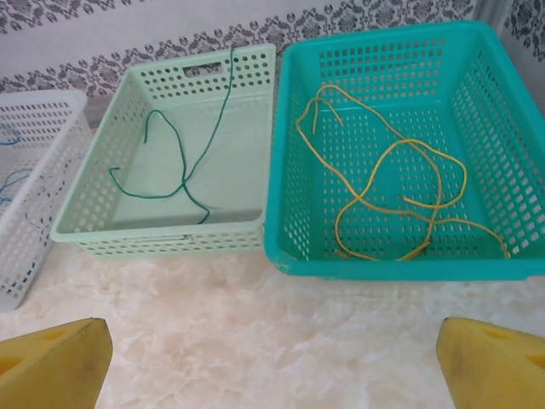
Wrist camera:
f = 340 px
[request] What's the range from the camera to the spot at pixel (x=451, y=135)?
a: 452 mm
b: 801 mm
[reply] a: 452 mm
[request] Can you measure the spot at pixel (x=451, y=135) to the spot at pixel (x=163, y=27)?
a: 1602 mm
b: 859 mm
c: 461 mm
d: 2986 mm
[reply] c: 461 mm
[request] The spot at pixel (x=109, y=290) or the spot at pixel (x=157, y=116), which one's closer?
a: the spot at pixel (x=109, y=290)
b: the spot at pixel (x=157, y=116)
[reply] a: the spot at pixel (x=109, y=290)
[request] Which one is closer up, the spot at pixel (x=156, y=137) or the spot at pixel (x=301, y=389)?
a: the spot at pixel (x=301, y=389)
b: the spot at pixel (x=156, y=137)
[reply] a: the spot at pixel (x=301, y=389)
